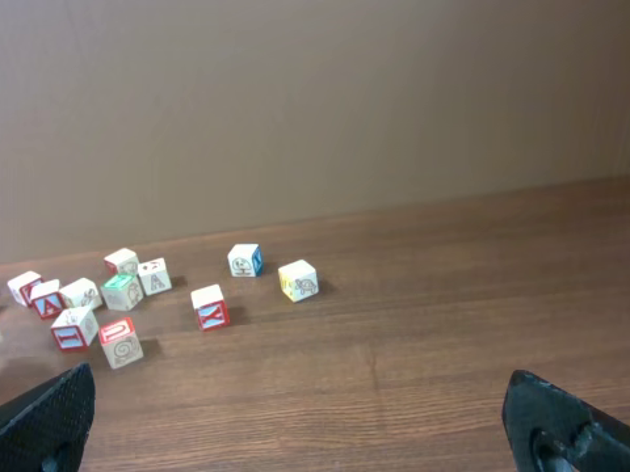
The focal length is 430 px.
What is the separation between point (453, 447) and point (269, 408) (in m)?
0.13

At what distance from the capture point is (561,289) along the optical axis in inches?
16.65

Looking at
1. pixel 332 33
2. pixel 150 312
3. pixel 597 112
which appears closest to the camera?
pixel 150 312

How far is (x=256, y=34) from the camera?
1.726ft

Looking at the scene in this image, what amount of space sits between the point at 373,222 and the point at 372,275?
0.470 feet

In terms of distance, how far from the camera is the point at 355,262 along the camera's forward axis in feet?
1.68

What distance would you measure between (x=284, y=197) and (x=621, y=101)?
0.49 meters

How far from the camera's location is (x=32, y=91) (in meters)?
0.53

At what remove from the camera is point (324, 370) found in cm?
35.8

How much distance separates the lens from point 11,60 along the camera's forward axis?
0.51m

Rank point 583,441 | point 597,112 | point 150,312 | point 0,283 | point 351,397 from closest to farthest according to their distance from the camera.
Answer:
1. point 583,441
2. point 351,397
3. point 150,312
4. point 0,283
5. point 597,112

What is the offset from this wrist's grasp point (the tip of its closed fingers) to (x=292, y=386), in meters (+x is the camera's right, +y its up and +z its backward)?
(-0.015, -0.088, -0.251)

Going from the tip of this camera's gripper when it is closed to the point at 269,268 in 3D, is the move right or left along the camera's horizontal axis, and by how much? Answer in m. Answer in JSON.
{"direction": "left", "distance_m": 0.053}

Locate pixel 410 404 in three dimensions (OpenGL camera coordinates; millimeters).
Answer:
(70, -125, -318)

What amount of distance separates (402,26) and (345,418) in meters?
0.47

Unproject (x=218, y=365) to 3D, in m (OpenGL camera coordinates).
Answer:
(-0.087, -0.116, -0.379)

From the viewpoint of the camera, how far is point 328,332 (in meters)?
0.40

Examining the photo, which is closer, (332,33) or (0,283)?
(332,33)

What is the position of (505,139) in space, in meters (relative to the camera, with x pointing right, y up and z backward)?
(0.273, 0.138, -0.618)

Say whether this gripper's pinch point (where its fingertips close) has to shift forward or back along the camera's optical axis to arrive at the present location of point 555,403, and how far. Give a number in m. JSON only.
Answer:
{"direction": "back", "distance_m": 0.017}

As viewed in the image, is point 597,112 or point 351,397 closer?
point 351,397

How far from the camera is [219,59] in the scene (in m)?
0.54

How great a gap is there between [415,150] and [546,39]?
21.3cm

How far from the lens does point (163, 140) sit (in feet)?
1.89

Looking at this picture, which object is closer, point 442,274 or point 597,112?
point 442,274

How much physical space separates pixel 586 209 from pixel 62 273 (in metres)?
0.72

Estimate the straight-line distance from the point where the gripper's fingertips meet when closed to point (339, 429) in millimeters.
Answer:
234
